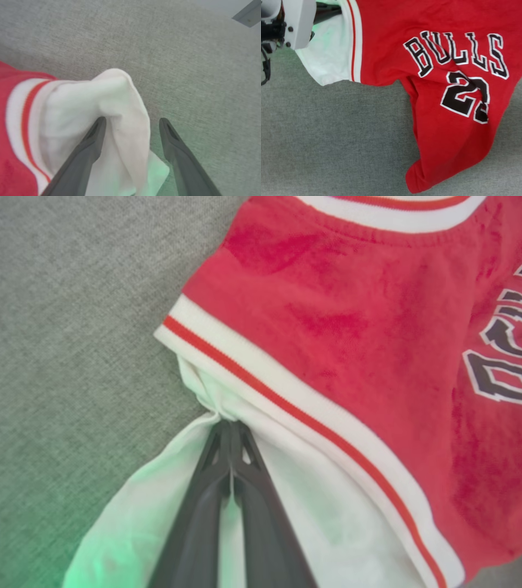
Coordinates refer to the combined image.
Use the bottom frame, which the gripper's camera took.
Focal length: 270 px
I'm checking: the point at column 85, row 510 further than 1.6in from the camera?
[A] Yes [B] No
[A]
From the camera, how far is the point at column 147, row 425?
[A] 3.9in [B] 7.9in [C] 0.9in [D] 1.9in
[A]
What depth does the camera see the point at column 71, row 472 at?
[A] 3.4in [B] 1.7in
[A]
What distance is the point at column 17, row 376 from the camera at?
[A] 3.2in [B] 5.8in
[A]
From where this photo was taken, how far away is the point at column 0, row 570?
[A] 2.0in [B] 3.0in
[B]
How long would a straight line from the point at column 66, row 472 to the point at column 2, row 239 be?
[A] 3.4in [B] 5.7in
[A]
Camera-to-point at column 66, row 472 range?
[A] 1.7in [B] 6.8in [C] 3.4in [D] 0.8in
[C]
